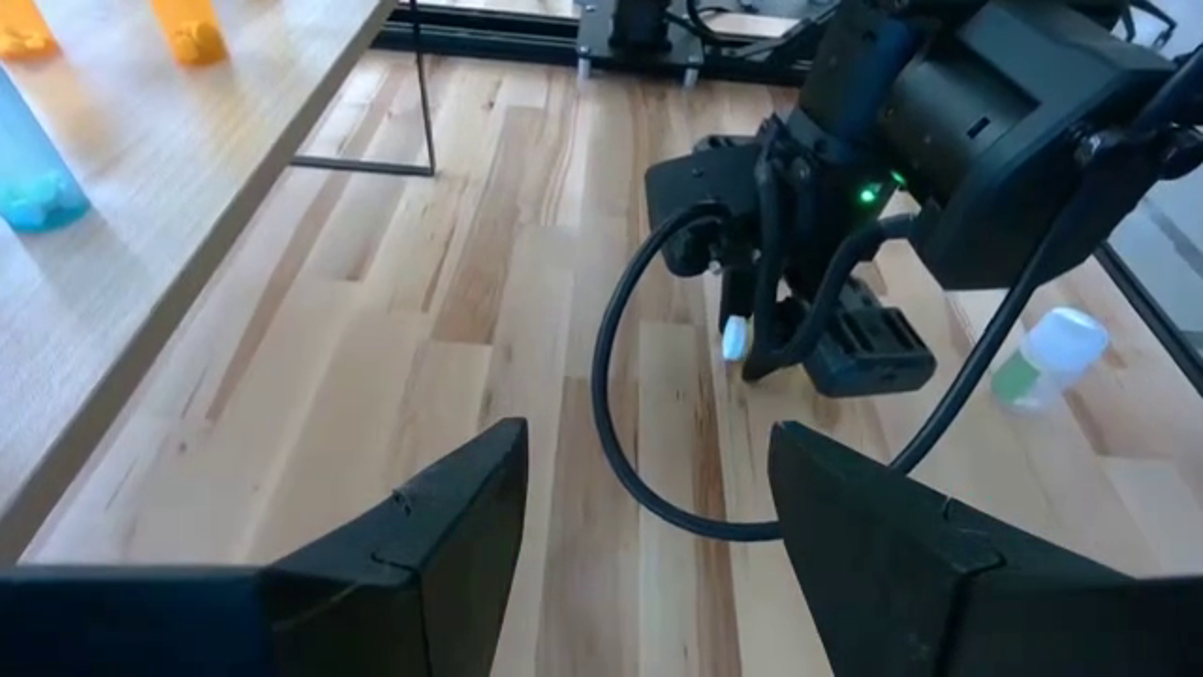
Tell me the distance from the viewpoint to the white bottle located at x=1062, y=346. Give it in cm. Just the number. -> 32.5
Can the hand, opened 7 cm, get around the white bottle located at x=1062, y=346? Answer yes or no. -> yes
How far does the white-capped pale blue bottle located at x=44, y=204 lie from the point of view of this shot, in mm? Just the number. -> 189
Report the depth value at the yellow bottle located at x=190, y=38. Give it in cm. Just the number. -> 26.0
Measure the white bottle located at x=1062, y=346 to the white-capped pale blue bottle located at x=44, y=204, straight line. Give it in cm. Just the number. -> 44.6
